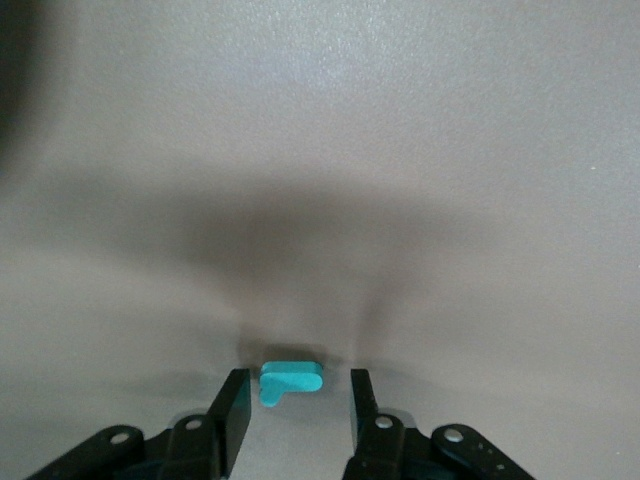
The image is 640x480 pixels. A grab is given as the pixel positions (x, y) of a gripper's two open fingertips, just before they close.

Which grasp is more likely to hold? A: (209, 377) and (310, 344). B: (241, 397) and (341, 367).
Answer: B

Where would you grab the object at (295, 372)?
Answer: [[211, 393], [369, 369]]

